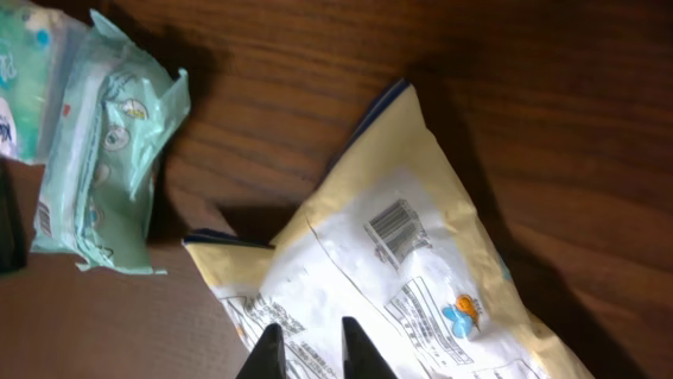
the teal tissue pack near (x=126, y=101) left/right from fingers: 7 cm to the left
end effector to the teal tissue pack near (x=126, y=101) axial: 9 cm
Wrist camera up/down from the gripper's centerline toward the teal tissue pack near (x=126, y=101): Up
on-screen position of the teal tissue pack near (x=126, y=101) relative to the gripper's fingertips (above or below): Above
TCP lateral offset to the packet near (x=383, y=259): 3 cm to the right
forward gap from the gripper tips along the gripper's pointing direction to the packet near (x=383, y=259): 6 cm
